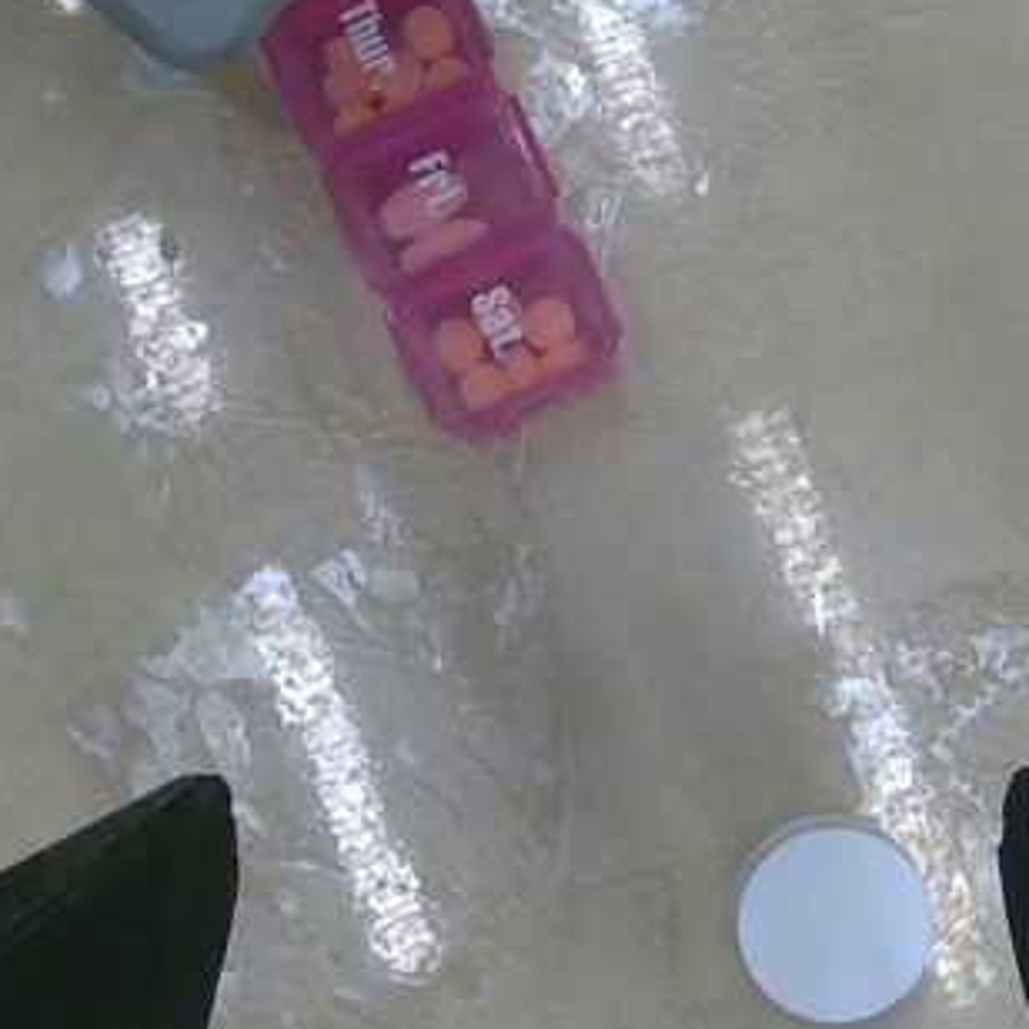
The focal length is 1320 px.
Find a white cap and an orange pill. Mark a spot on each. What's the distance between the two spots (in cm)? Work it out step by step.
White cap: pixel (836, 910), depth ≈ 25.6 cm
Orange pill: pixel (456, 342), depth ≈ 25.0 cm
Difference across the image ≈ 13.1 cm
Depth difference = 25.6 − 25.0 = 0.6 cm
Total distance = √(difference across the image² + depth difference²) = √(13.1² + 0.6²) = 13.1 cm
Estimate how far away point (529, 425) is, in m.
0.265
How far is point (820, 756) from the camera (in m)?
0.266
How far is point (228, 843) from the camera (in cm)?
14.9
